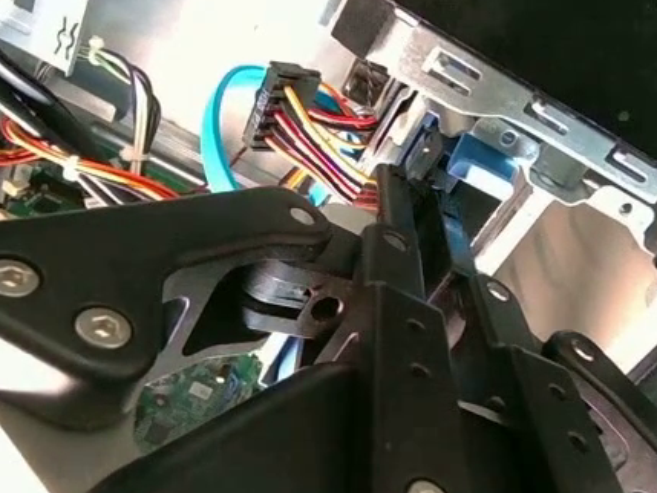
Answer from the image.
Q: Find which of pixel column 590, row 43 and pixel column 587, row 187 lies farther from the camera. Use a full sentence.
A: Checking pixel column 590, row 43 against pixel column 587, row 187, the farther from the camera turns out to be pixel column 587, row 187.
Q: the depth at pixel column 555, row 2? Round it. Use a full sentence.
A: Relative to the camera, pixel column 555, row 2 sits at a depth of 11 centimetres.
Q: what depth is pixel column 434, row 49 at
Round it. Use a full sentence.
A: The distance between the camera and pixel column 434, row 49 comes out to 12 centimetres.
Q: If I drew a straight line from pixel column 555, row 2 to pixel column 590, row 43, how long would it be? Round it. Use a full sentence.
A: Between pixel column 555, row 2 and pixel column 590, row 43, the distance is 1 centimetre.
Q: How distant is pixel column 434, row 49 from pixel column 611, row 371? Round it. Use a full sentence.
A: The segment joining pixel column 611, row 371 and pixel column 434, row 49 has a length of 7 centimetres.
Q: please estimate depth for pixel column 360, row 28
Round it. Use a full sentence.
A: Looking through the camera, pixel column 360, row 28 is about 12 centimetres away.
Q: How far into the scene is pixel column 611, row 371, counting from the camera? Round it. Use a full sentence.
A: Pixel column 611, row 371 is at a depth of 11 centimetres.
